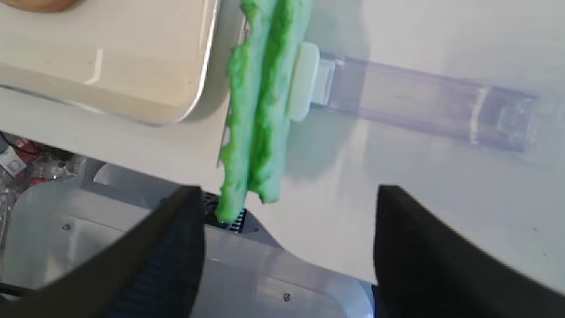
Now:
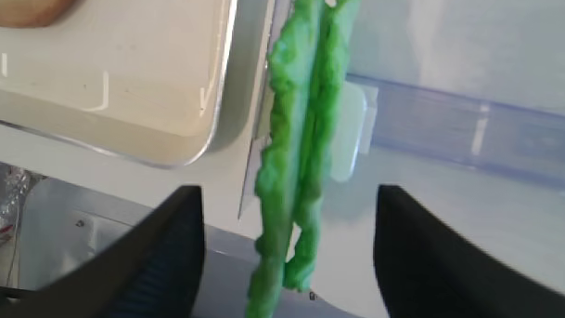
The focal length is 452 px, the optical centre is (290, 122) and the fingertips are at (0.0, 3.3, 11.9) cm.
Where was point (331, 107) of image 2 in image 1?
[287, 33]
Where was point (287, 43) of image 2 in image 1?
out of view
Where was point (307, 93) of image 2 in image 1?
[269, 24]
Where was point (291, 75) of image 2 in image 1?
[256, 1]
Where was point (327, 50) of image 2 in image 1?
out of view
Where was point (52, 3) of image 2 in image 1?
out of view
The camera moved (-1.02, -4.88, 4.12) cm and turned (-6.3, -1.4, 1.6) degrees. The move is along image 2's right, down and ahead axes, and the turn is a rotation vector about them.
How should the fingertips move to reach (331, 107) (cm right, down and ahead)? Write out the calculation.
In image 1: (287, 33)
Lens distortion: small
Without the rotation = (287, 33) rotated by (6.3, 1.4, -1.6) degrees = (295, -20)
Shift in y = -20 − 107 = -127 px
Pixels from centre = -20 − 122 = -142 px
Depth = (focal length × move down − pixels from centre × move ahead) / shift = (452 × (-4.88) − (-142) × 4.12) / (-127) = (-2205.76 − (-585.04)) / (-127) = -1620.72 / (-127) = 12.8 cm
Right of the camera = (x − centre x) × depth / focal length = (331 − 290) × 12.8 / 452 = 1.2 cm
Down from the camera = (y − centre y) × depth / focal length = (107 − 122) × 12.8 / 452 = -0.4 cm
From the fingertips = (right, down, depth) − fingertips = (1.2, -0.4, 12.8) − (0.0, 3.3, 11.9) = (1.2, -3.7, 0.9) cm
Between the fingers? no
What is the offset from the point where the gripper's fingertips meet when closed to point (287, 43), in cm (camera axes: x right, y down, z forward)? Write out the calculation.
In image 1: out of view, so can't triangulate
Depth ≈ 12.0 cm
Right of the camera = (x − centre x) × depth / focal length = (287 − 290) × 12.0 / 452 = -0.1 cm
Down from the camera = (y − centre y) × depth / focal length = (43 − 122) × 12.0 / 452 = -2.1 cm
From the fingertips = (right, down, depth) − fingertips = (-0.1, -2.1, 12.0) − (0.0, 3.3, 11.9) = (-0.1, -5.4, 0.1) cm
Between the fingers? no
